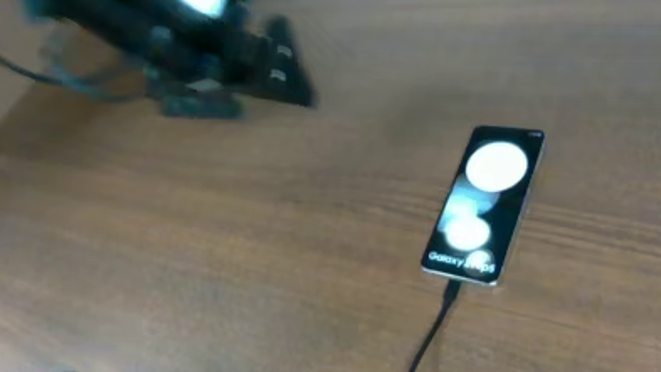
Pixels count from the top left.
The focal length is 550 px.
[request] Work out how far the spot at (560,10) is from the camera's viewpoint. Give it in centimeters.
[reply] Approximately 60.8 centimeters.
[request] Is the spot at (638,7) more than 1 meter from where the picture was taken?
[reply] no
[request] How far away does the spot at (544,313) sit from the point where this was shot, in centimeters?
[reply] Its depth is about 41.8 centimeters.
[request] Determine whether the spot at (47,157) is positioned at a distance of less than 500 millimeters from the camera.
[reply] no
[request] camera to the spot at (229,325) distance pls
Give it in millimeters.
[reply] That's 530 millimeters.
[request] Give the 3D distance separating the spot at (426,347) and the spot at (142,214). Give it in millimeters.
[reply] Just about 405 millimeters.
